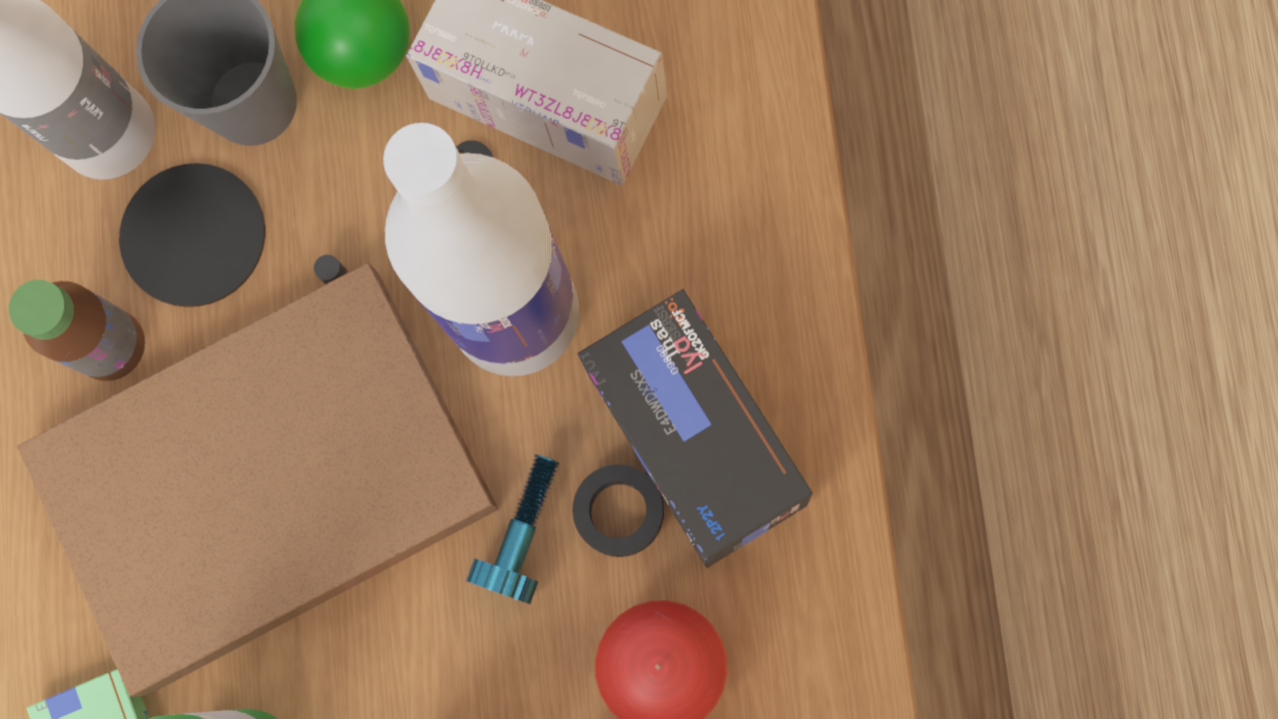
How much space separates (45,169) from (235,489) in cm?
24.0

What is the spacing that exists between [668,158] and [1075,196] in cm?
27.2

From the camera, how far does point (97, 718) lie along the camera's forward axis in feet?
3.06

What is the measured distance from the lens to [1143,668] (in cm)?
104.4

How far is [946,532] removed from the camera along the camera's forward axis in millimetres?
1594

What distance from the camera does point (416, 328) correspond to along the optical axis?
3.232 feet

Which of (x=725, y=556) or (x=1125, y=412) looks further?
(x=1125, y=412)

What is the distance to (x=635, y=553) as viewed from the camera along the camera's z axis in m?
0.95

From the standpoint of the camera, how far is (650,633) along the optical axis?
2.901ft

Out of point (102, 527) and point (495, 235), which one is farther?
point (102, 527)

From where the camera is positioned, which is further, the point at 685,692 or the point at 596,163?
the point at 596,163

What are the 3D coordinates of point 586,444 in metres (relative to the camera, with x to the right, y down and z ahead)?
(-0.030, 0.049, 0.967)

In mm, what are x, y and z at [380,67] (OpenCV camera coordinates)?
(-149, -168, 971)

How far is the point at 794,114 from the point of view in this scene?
99.6cm

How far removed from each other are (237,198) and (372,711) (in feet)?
1.02

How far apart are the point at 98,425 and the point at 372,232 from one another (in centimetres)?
19.1

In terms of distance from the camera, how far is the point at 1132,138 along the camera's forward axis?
0.92 meters

